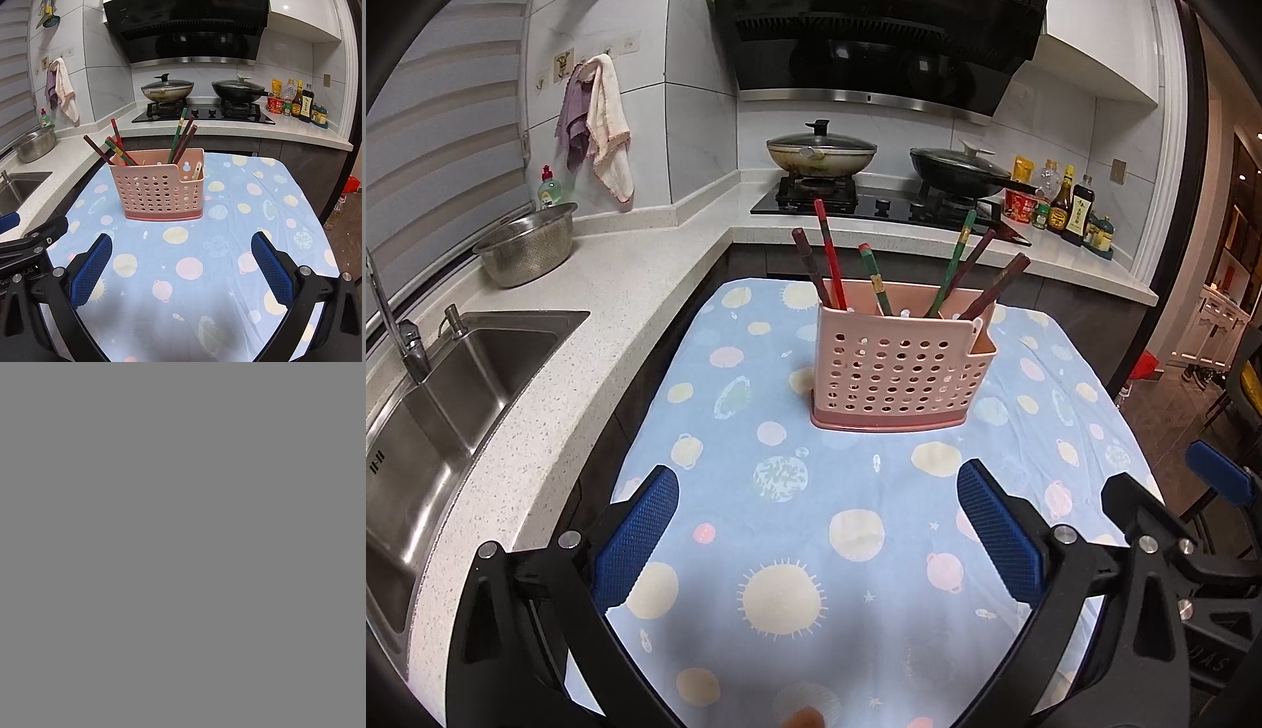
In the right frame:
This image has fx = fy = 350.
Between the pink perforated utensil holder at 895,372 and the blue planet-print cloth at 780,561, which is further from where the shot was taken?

the pink perforated utensil holder

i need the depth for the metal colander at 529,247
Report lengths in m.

about 0.472 metres

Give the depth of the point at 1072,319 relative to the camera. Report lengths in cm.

about 79.0 centimetres

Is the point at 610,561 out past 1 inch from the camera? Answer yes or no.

yes

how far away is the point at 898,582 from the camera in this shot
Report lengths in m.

about 0.236 metres

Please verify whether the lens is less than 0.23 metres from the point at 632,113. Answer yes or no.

no

